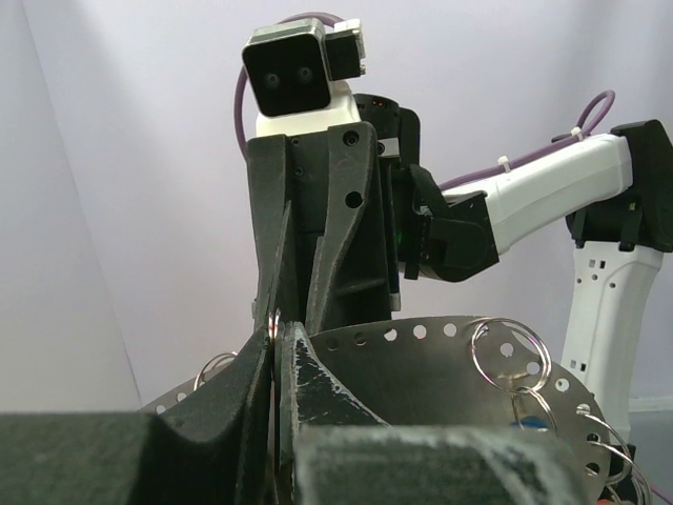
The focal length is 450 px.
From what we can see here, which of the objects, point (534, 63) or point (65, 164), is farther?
point (65, 164)

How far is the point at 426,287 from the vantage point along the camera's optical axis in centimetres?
77.8

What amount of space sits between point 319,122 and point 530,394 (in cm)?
16.2

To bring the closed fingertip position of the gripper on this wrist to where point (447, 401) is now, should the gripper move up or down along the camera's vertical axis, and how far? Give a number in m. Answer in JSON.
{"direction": "down", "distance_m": 0.024}

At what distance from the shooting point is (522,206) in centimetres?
38.3

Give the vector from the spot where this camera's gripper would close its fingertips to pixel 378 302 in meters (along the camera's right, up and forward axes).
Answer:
(0.038, 0.001, 0.074)

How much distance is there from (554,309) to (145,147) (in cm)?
76.6

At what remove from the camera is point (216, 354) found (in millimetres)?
883

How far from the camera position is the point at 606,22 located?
66.4 cm

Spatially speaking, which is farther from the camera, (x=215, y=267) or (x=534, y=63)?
(x=215, y=267)

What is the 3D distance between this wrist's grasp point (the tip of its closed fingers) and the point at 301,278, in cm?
5.5

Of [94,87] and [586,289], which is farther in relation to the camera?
[94,87]

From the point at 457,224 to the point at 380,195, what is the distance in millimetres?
123

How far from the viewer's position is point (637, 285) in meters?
0.451

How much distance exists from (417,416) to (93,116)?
2.934 feet

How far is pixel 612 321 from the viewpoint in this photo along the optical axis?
1.479ft

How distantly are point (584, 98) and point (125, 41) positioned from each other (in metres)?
0.764

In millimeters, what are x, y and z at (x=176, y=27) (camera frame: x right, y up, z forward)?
(-277, 388, 761)

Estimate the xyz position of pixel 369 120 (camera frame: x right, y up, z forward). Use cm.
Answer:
(2.1, 8.6, 29.9)

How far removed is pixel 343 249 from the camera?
18.8cm

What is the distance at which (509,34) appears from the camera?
689 millimetres

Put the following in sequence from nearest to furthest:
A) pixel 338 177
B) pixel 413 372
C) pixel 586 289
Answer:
pixel 413 372 < pixel 338 177 < pixel 586 289

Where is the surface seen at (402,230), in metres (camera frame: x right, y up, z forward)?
(0.045, 0.015, 0.322)

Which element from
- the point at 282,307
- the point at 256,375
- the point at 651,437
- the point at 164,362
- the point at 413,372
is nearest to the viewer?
the point at 256,375

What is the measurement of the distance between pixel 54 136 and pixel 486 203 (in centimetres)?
82.3

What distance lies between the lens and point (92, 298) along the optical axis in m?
0.860

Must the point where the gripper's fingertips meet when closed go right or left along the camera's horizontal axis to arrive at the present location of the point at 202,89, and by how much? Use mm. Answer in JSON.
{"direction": "left", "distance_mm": 217}
